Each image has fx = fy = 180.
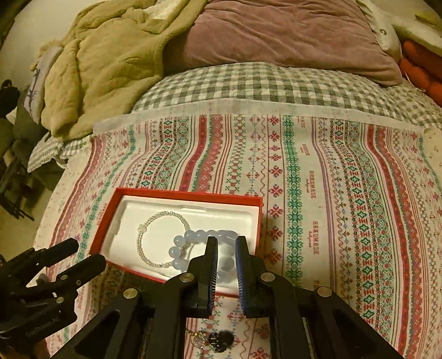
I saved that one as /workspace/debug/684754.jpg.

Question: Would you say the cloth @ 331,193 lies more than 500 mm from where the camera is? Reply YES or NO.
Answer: NO

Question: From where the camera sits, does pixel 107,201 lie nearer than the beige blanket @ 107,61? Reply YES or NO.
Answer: YES

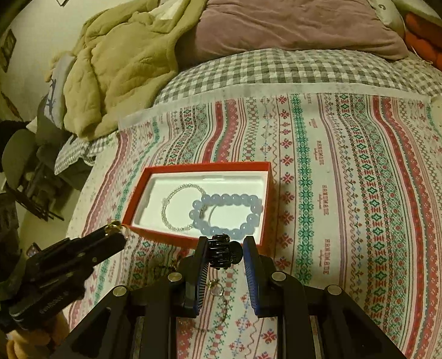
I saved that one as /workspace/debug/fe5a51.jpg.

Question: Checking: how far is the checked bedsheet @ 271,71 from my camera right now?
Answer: 332 mm

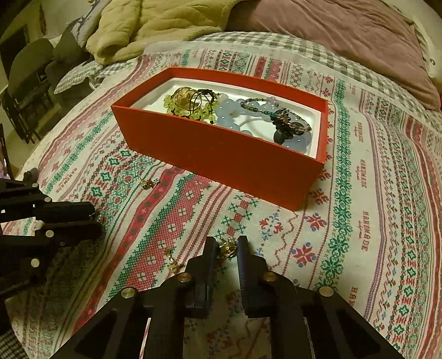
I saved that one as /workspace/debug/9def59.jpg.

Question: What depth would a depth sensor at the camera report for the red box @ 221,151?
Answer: 124 mm

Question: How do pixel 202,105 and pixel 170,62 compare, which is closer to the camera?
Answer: Pixel 202,105

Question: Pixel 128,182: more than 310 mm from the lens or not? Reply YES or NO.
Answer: NO

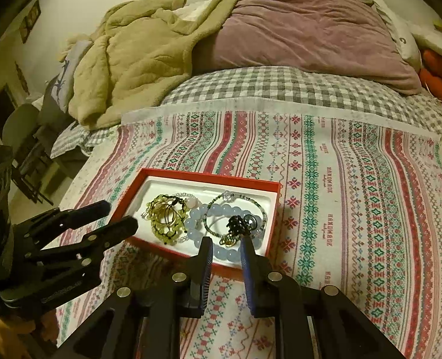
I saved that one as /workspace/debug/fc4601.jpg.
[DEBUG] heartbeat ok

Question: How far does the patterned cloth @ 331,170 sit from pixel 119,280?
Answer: 322 mm

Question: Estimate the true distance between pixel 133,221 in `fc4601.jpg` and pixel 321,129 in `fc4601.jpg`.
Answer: 304 mm

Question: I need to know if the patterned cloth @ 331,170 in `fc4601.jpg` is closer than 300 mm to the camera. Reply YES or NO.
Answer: YES

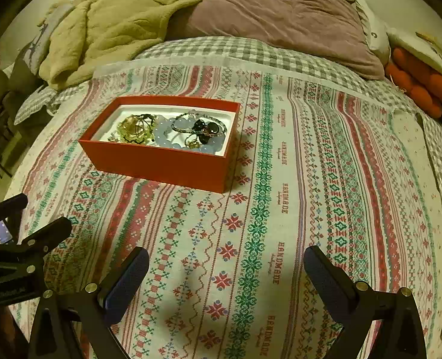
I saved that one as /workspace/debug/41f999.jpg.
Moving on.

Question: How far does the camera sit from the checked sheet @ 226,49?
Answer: 360 mm

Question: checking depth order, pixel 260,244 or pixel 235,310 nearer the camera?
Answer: Pixel 235,310

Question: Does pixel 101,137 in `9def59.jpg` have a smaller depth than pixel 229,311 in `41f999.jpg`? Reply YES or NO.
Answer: NO

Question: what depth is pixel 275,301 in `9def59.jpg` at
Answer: 59 mm

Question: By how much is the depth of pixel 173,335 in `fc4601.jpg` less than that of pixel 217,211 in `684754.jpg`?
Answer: 143 mm

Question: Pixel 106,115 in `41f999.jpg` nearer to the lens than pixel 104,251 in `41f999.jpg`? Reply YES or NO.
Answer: NO

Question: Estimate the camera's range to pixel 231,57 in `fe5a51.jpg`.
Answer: 426 mm

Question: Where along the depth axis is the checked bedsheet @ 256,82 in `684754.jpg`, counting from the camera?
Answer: 336 mm

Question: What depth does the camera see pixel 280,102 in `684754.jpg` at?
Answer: 300 mm

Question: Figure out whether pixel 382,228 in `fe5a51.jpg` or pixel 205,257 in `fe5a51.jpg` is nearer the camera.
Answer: Pixel 205,257 in `fe5a51.jpg`

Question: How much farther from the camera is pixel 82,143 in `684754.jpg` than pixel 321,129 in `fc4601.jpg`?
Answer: 152 mm

